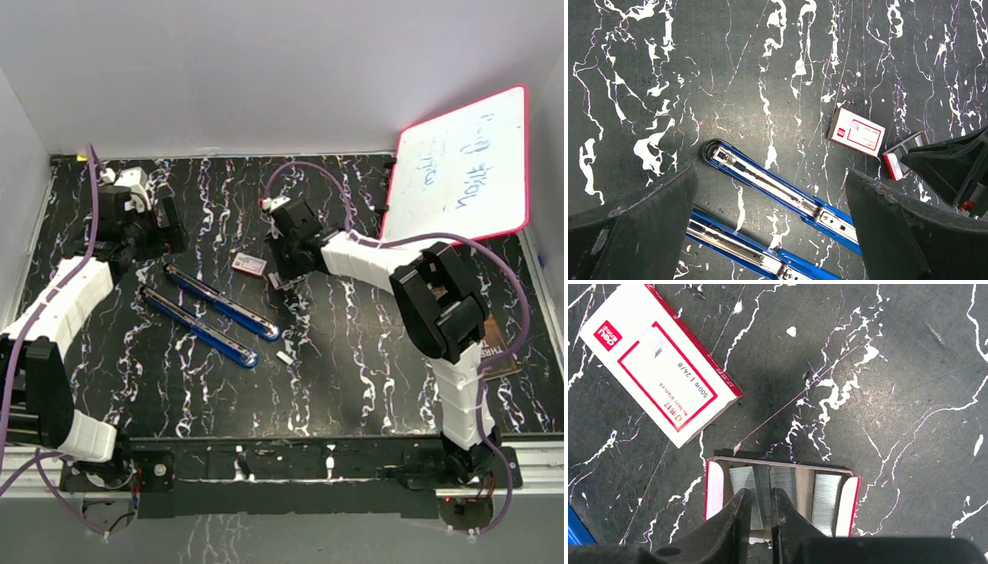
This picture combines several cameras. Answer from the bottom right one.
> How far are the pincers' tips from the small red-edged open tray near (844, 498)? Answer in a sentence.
The small red-edged open tray near (844, 498) sits 4.1 cm from the gripper's fingertips.
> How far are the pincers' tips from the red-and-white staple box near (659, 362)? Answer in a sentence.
The red-and-white staple box near (659, 362) sits 7.6 cm from the gripper's fingertips.
